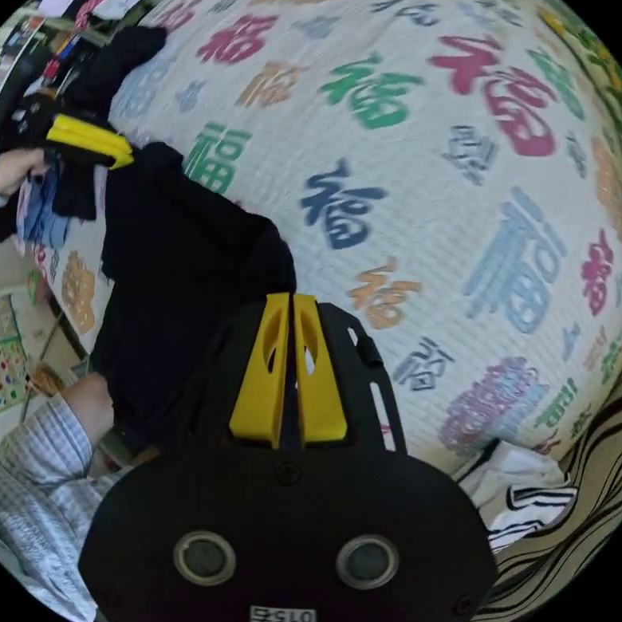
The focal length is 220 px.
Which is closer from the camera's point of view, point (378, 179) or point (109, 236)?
point (378, 179)

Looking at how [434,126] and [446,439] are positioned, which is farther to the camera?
[446,439]

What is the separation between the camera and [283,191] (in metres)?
0.241

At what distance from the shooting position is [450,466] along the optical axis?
0.309 meters

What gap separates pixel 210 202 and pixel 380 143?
0.224 metres

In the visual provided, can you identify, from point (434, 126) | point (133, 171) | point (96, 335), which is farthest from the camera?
point (96, 335)

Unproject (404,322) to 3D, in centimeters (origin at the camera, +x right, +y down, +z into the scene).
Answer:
(11.2, 1.4, 25.8)

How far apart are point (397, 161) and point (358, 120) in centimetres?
6.9

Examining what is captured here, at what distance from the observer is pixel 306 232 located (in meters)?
0.249

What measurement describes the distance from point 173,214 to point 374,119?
0.296 meters

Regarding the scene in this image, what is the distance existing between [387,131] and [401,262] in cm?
15.7

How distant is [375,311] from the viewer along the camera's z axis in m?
0.260

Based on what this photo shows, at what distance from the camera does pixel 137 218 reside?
272 millimetres

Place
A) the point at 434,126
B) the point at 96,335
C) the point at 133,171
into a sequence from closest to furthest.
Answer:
the point at 434,126 < the point at 133,171 < the point at 96,335

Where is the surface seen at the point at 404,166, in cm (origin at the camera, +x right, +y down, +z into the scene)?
(11.0, -16.1, 21.2)

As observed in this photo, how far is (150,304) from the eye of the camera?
0.978 feet

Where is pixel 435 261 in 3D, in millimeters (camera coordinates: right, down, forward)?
(143, -55, 235)

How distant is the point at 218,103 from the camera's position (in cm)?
22.0

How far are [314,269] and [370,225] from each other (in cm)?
8.2

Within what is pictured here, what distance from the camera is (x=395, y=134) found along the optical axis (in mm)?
202

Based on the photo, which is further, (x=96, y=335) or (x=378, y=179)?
(x=96, y=335)

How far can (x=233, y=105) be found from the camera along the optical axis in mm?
219

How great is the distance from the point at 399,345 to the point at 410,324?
1.14 inches
